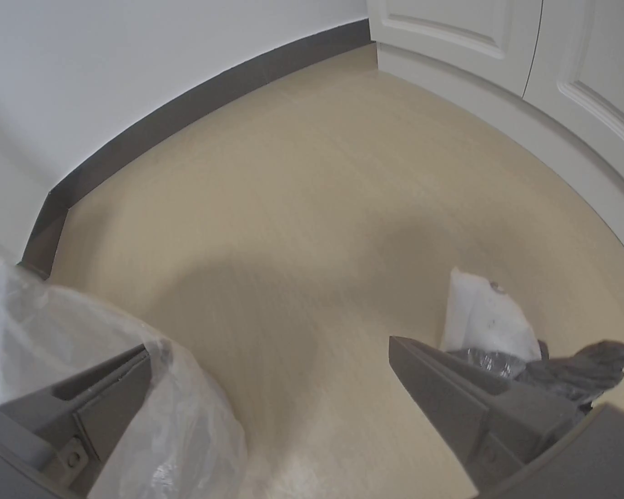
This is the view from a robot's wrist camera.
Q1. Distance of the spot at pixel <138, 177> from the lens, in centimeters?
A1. 50.6 centimeters

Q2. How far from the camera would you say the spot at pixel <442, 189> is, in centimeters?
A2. 32.8 centimeters

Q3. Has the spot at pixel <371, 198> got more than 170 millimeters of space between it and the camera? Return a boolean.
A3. true

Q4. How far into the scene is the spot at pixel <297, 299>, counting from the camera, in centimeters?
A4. 29.1 centimeters

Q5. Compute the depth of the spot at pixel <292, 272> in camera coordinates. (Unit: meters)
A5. 0.309 meters

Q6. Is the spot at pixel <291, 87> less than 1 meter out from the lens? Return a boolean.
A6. true

